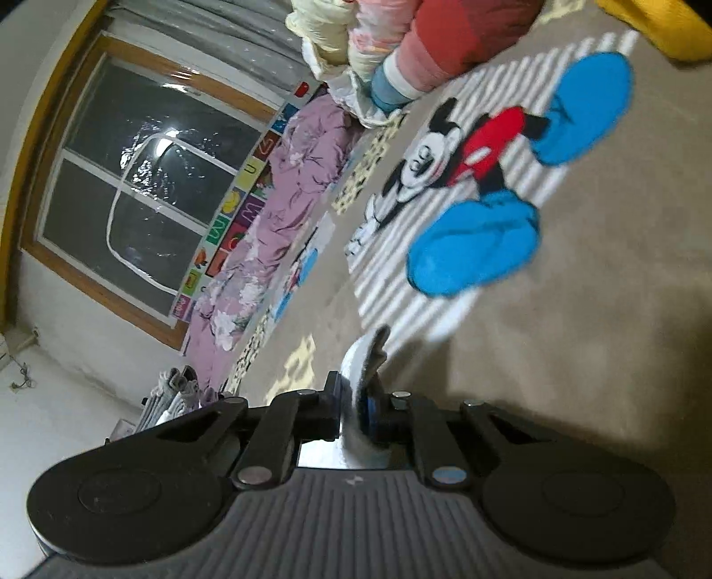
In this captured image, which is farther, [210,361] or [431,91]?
[210,361]

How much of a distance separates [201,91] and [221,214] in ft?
2.40

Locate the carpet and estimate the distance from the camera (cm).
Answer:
(579, 311), 9.5 cm

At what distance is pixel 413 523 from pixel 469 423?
1.59 inches

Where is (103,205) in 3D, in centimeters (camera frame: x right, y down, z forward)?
(-149.8, -57.5, 153.5)

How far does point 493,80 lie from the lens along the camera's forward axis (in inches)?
10.35

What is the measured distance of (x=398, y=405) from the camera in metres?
0.10

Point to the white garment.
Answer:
(363, 360)

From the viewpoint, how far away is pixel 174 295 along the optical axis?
1.75m

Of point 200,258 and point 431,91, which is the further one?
point 200,258

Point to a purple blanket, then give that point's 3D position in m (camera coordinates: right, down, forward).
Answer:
[279,186], at (-0.334, -0.533, 1.457)

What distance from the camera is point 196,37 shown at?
1.17 m

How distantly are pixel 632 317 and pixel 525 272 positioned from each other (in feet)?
0.19

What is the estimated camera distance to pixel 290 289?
73.0cm

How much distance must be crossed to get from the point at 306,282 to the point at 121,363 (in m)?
2.07

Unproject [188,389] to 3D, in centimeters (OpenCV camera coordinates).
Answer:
(-33.0, 17.8, 59.7)

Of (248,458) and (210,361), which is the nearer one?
(248,458)

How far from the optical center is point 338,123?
1.15m

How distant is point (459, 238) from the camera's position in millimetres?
194

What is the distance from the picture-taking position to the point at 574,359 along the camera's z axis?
8.9 centimetres
